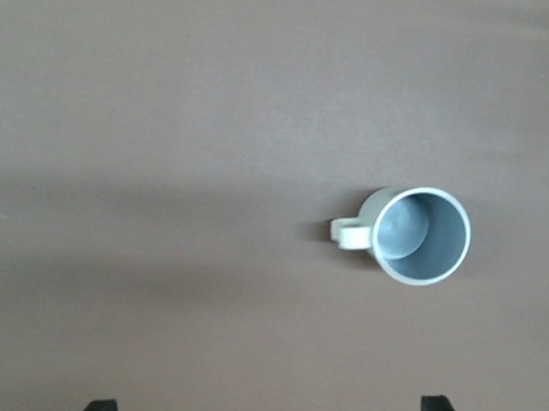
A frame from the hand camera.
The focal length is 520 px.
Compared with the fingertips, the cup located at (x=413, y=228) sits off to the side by 4.7 inches to the right.
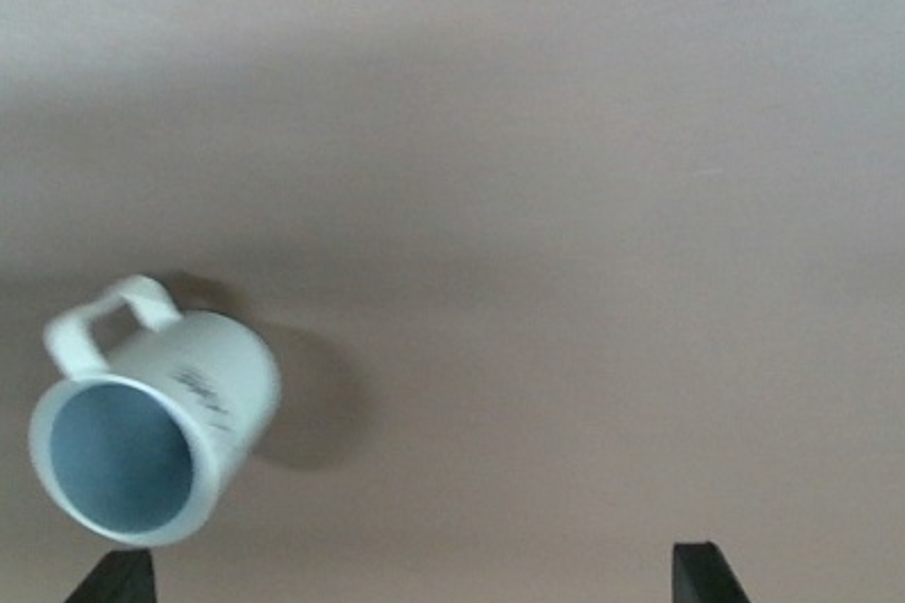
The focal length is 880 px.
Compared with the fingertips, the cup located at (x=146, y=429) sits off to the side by 5.9 inches to the left.
